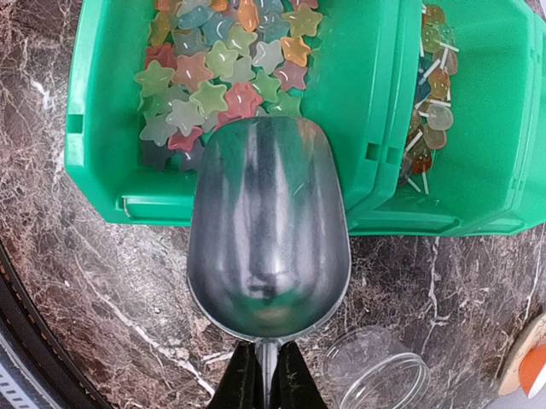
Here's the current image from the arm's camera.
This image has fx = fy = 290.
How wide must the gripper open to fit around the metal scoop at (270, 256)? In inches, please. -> 2.2 in.
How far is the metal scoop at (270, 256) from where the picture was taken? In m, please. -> 0.090 m.
